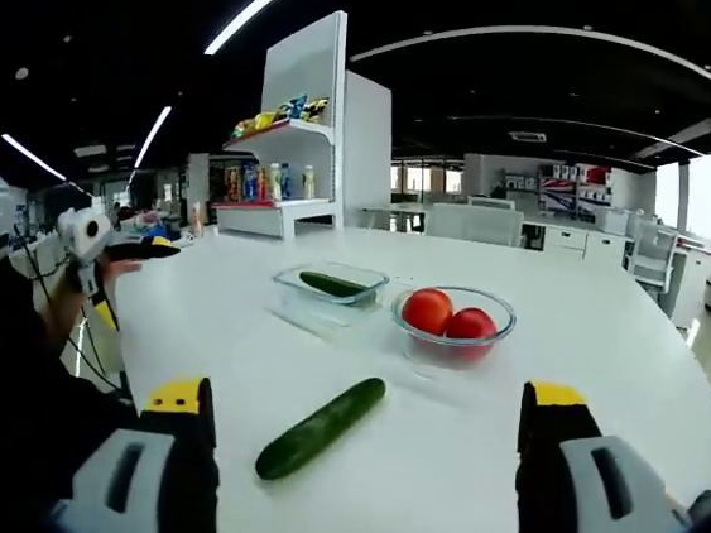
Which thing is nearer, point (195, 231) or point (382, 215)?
point (195, 231)

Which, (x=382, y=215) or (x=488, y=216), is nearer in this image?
(x=488, y=216)

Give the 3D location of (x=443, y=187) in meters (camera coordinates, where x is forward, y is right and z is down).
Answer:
(6.069, 2.157, -1.931)

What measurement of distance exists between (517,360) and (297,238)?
1029mm

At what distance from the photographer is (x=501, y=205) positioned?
6.383 ft

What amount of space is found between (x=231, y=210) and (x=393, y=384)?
138.2 centimetres

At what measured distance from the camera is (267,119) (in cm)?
121.3

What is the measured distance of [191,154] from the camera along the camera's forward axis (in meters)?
5.782

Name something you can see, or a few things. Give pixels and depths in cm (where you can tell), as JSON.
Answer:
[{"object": "loose cucumber", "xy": [318, 427], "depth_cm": 19.6}, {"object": "rectangular container", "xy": [330, 297]}, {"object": "white bench", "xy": [580, 370], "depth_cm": 24.5}]

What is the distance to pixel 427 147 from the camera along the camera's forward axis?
5.673 meters

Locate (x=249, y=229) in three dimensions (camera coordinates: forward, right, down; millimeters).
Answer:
(1281, -545, -187)

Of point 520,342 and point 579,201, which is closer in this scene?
point 520,342

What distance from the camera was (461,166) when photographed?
625.6 cm

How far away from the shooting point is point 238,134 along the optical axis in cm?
131.2

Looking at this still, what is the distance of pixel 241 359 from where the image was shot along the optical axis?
0.329 m

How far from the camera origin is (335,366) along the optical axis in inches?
12.69

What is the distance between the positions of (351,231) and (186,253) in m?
0.779

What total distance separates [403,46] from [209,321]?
10.799 ft
